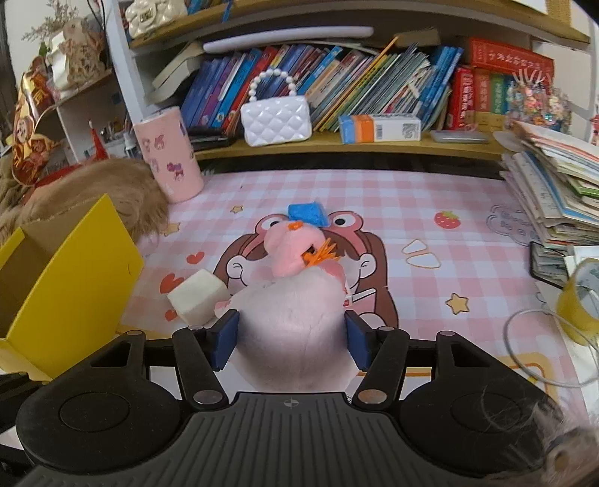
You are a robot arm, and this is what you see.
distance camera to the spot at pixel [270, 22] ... 41.9 cm
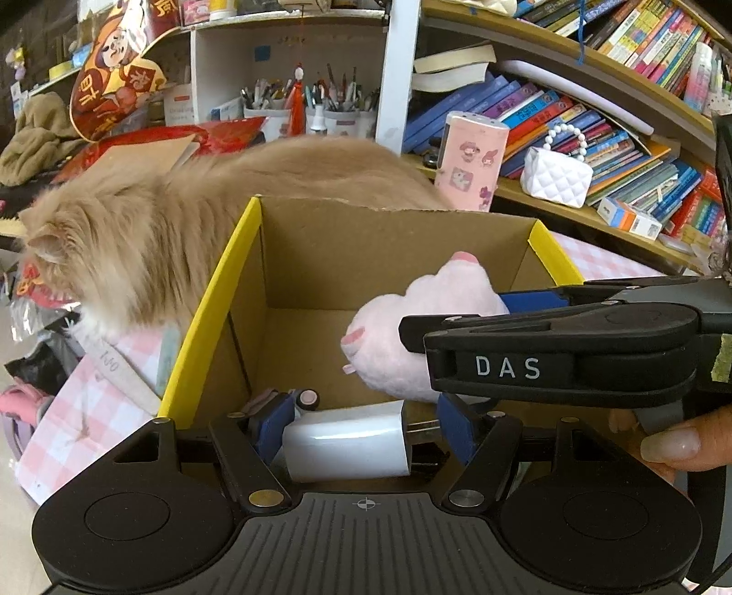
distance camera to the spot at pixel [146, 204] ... 25.1 cm
